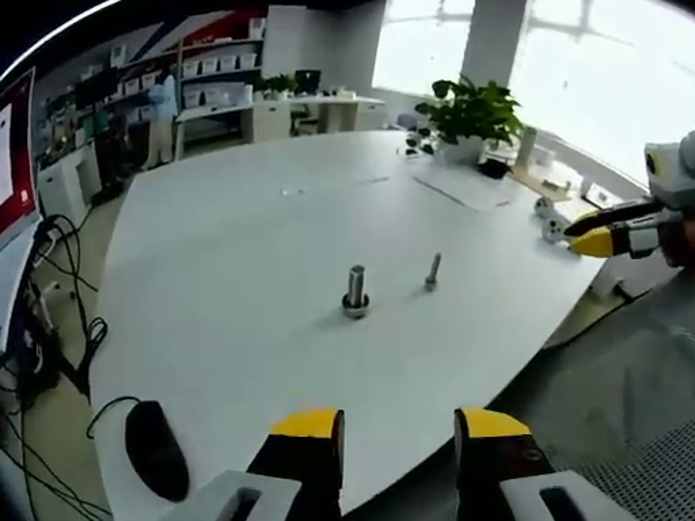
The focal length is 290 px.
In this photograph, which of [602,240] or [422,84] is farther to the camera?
[422,84]

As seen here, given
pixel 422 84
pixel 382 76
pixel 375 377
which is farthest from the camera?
pixel 382 76

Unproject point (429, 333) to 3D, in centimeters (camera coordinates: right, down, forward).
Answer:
(10.3, 9.2, 34.4)

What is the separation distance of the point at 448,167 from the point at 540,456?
1.007 meters

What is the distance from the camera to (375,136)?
4.084ft

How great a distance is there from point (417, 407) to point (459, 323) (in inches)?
5.56

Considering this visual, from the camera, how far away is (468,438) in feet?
0.241

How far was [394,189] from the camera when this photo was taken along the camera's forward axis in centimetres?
71.5

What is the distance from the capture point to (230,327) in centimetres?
34.1

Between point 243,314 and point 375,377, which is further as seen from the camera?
point 243,314

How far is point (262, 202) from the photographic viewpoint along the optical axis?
62.4 cm

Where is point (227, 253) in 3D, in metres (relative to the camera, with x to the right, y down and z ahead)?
(-0.209, -0.016, 0.469)

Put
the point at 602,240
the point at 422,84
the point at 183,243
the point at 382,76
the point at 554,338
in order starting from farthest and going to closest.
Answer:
the point at 382,76, the point at 422,84, the point at 183,243, the point at 554,338, the point at 602,240

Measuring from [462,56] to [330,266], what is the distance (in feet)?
11.445

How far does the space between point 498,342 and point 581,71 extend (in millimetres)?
2879

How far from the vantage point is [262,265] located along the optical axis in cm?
44.3

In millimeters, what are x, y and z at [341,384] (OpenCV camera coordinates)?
(-10, 131, 285)

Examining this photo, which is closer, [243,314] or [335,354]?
[335,354]

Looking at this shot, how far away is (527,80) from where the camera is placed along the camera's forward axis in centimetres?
200.1

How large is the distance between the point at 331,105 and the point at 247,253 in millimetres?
3716

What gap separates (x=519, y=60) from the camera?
6.423 feet

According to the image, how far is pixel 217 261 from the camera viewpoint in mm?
449

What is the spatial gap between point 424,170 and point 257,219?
0.563m
